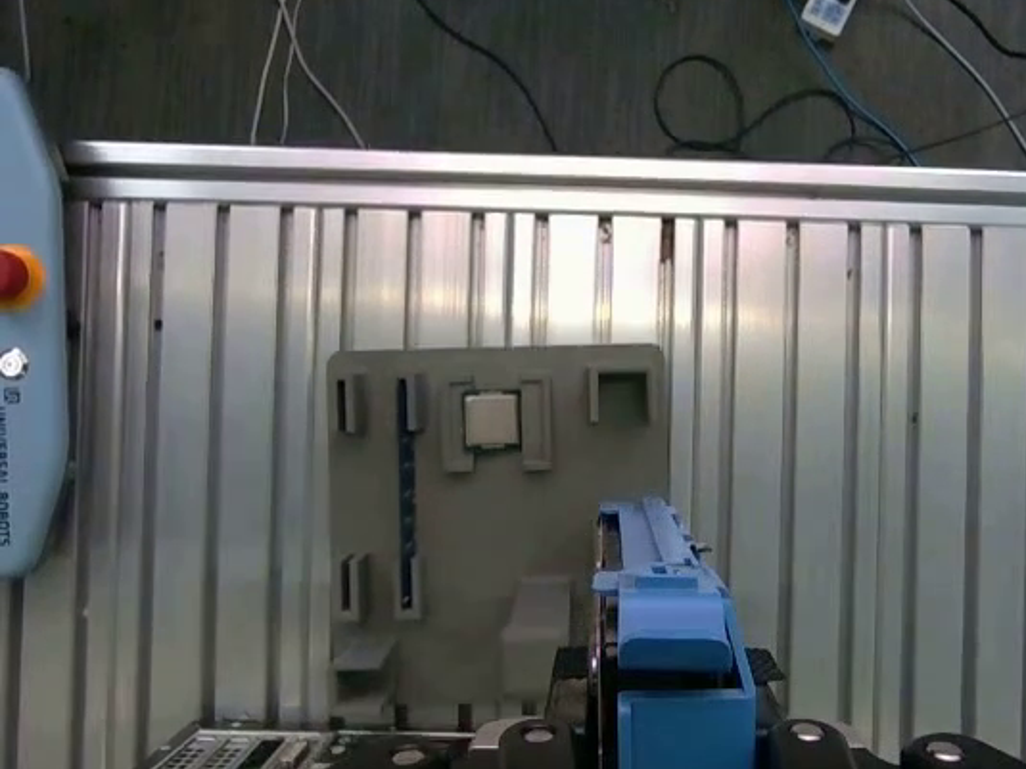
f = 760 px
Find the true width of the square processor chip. ~3.2 cm
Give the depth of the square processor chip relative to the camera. ~46.0 cm
